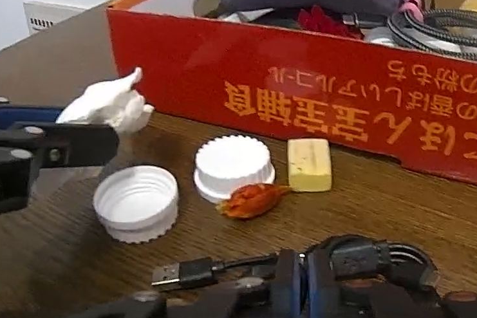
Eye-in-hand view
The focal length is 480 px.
What's the distance to the small yellow block from the camera position?
a. 1668 millimeters
b. 470 millimeters
c. 886 millimeters
d. 250 millimeters
Answer:
d.
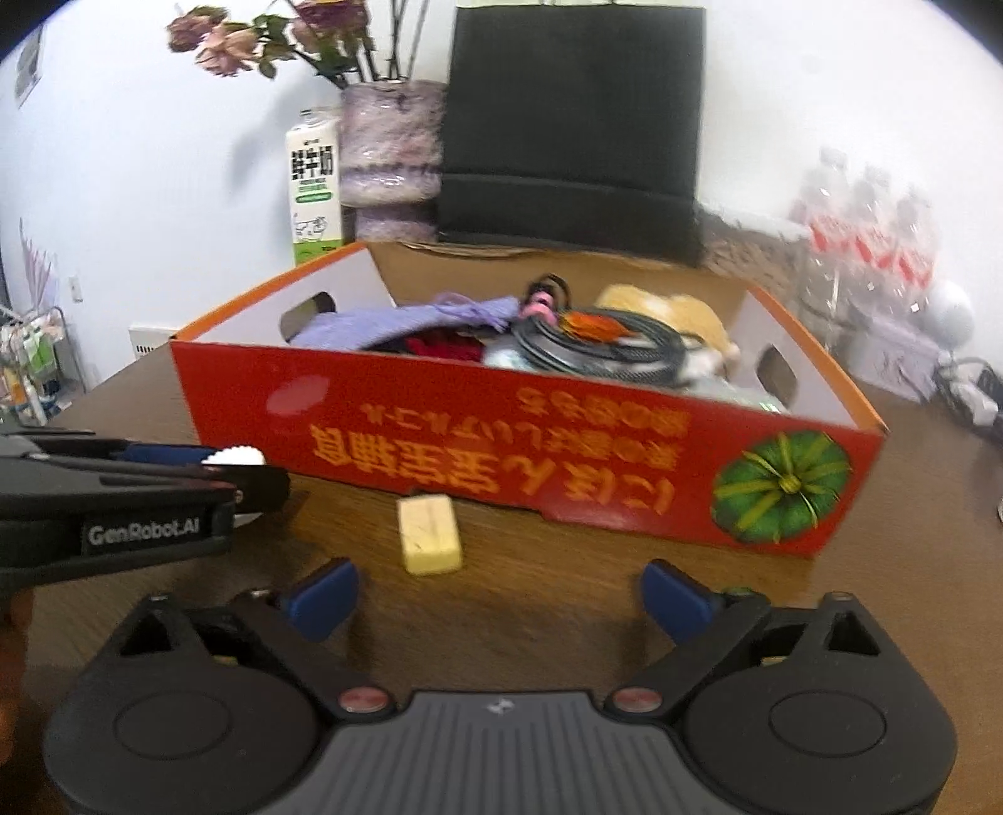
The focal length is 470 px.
What's the distance to the yellow block from the camera position?
a. 721 millimeters
b. 1458 millimeters
c. 177 millimeters
d. 357 millimeters
Answer:
c.
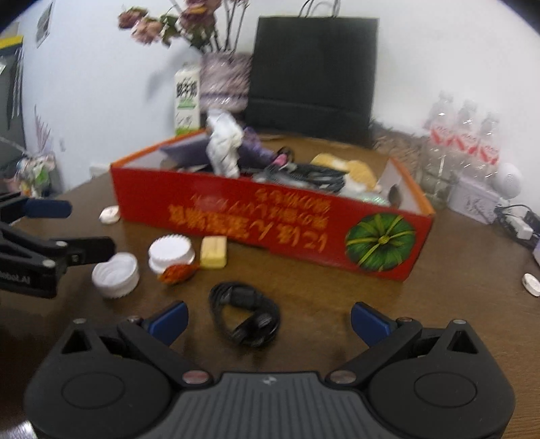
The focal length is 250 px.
What's the distance to the cardboard box from the camera position?
a. 545 millimeters
b. 206 millimeters
c. 886 millimeters
d. 335 millimeters
Answer:
b.
